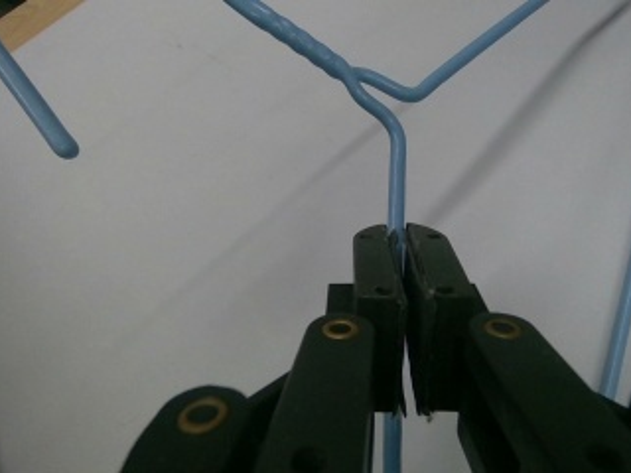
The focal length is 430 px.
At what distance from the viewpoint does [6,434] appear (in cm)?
18.3

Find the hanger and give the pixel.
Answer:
[395, 168]

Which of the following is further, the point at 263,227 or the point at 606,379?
the point at 263,227

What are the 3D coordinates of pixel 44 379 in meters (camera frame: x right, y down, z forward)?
(-0.113, 0.060, 0.188)

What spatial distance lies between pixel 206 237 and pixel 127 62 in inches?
5.42

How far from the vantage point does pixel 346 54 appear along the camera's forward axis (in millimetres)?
215

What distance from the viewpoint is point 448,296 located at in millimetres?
69

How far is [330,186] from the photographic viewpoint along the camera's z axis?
0.186 metres

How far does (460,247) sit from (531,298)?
0.031 meters

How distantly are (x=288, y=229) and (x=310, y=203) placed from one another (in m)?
0.015

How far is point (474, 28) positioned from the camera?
19.9 cm

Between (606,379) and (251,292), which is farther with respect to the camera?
(251,292)

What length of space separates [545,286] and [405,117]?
0.308 ft

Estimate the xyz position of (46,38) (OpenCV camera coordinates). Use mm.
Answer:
(-175, -130, 295)

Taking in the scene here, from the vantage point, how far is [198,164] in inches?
8.39

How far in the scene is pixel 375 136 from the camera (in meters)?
0.190

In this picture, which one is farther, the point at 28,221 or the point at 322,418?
the point at 28,221

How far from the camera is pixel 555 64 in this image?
17.9cm
